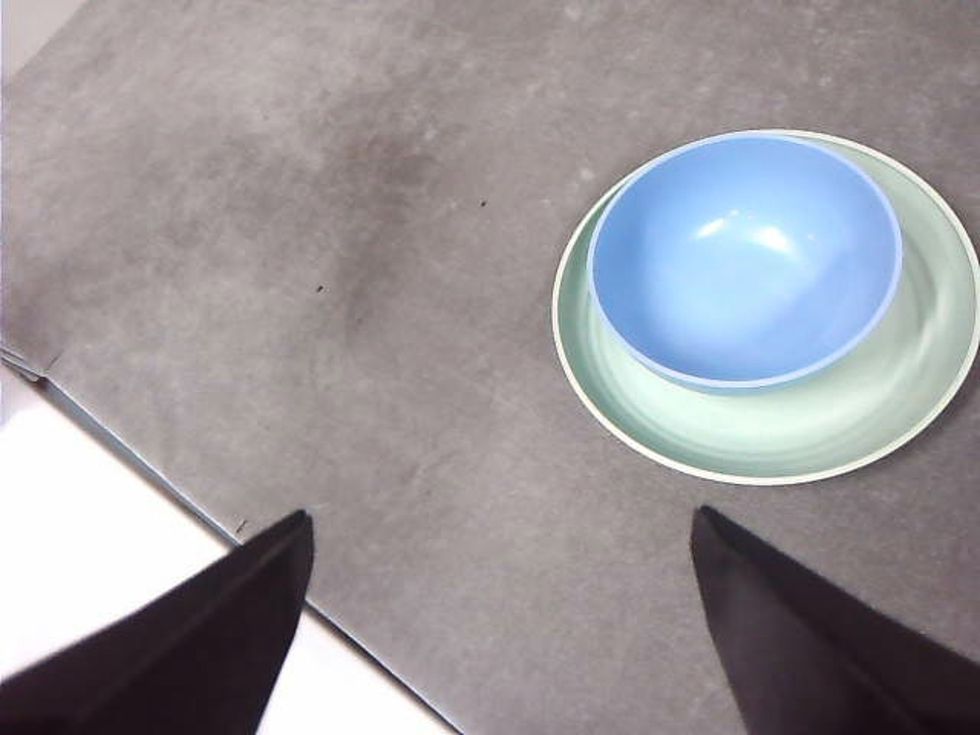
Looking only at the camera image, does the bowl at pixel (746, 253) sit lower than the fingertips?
No.
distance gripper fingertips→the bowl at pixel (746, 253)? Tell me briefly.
11.8 in, roughly.
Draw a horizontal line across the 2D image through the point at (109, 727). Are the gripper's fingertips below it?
No.
